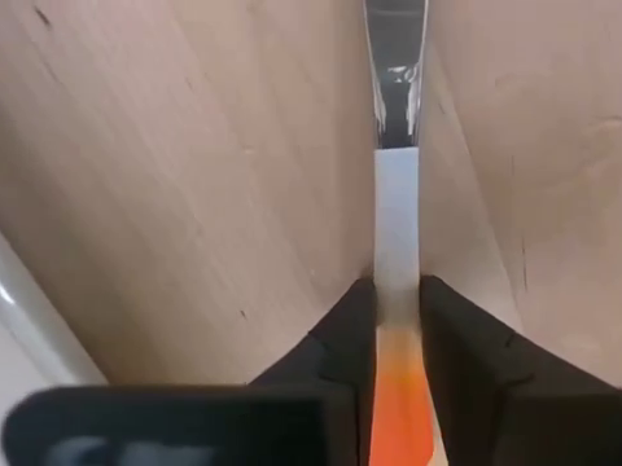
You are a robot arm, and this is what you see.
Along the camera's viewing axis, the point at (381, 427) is 9.8 cm out.
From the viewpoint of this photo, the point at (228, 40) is 7.3 cm away.
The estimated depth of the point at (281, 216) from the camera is 8.6 cm.
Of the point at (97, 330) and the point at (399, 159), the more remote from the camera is the point at (97, 330).
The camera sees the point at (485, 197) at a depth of 8.1 cm.
